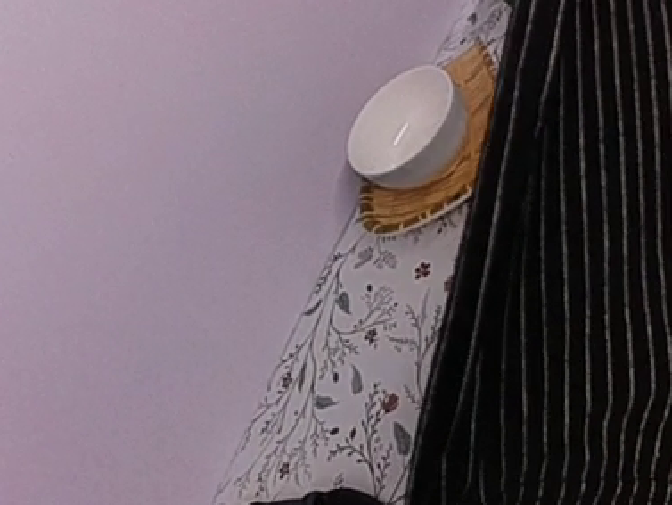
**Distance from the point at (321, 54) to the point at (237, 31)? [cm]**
It comes to 9.5 cm.

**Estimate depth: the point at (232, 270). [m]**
Estimated at 0.571 m.

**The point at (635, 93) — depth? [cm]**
Somewhere near 8.5 cm.

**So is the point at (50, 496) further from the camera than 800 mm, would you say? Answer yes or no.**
No

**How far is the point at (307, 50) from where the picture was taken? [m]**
0.592 m from the camera.

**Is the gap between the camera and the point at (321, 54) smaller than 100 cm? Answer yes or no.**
Yes

